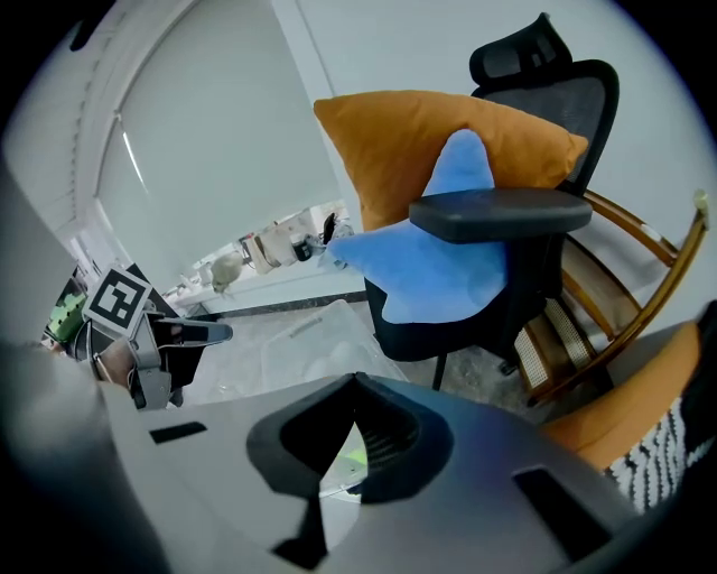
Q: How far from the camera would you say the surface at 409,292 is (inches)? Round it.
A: 9 in
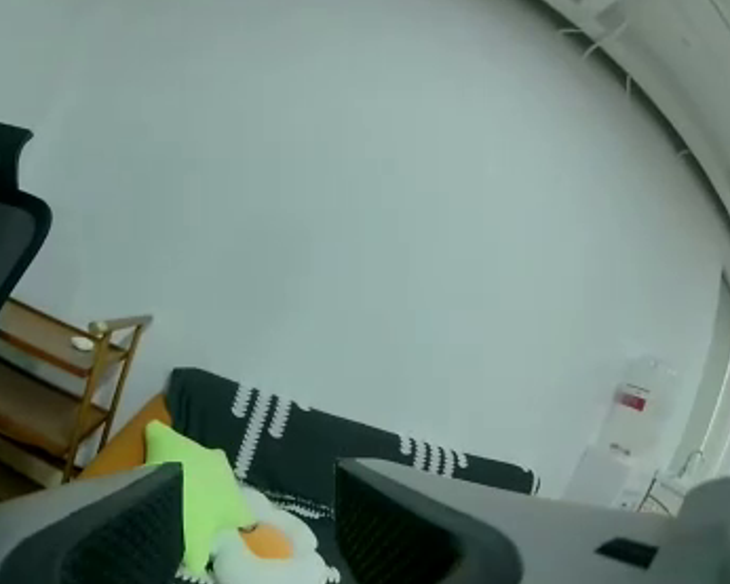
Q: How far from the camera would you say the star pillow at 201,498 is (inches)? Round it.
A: 19 in
